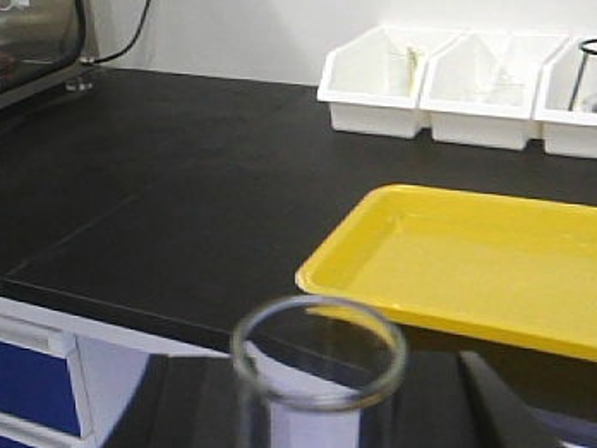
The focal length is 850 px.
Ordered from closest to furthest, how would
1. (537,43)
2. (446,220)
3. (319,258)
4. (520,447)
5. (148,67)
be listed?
(520,447) < (319,258) < (446,220) < (537,43) < (148,67)

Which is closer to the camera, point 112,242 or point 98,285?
point 98,285

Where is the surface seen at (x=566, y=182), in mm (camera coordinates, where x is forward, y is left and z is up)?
(1046, -333, 51)

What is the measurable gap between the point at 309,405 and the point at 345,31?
1389mm

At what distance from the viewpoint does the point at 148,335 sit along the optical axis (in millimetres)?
835

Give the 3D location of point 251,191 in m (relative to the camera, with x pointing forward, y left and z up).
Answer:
(1.090, 0.060, 0.042)

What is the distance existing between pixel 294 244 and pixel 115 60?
91.3 cm

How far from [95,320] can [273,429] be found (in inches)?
31.38

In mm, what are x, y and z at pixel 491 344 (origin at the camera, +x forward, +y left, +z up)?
(735, -167, -104)

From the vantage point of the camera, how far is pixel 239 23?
60.34 inches

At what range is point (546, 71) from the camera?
1.115 m

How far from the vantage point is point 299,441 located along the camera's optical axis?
101mm

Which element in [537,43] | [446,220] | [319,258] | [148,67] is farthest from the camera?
[148,67]

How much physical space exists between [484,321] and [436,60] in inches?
22.26

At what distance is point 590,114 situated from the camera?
3.533 feet

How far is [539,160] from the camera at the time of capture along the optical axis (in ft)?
3.679

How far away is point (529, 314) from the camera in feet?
2.564

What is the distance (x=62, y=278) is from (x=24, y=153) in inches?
17.19

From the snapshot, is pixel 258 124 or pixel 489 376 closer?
pixel 489 376

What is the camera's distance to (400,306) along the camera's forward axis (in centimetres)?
75.6

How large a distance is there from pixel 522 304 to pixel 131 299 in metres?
0.383

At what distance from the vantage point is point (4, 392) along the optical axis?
104.0 cm

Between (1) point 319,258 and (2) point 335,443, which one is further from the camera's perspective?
(1) point 319,258
